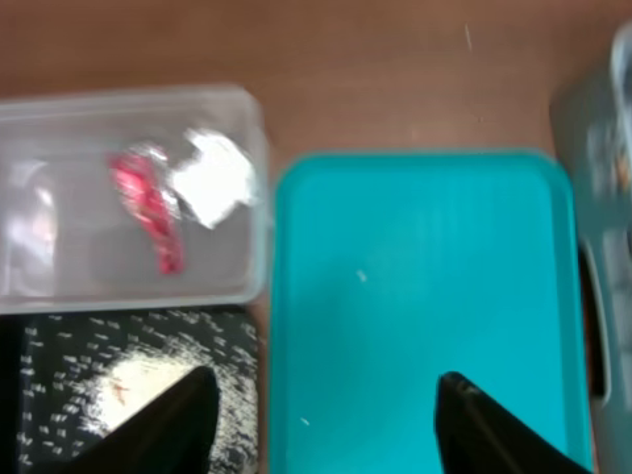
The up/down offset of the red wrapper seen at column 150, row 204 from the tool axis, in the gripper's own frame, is 9 cm down.
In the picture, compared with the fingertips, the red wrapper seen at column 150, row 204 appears higher.
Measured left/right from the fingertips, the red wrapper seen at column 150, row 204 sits 18 cm left.
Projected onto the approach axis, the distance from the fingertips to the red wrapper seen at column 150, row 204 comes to 34 cm.
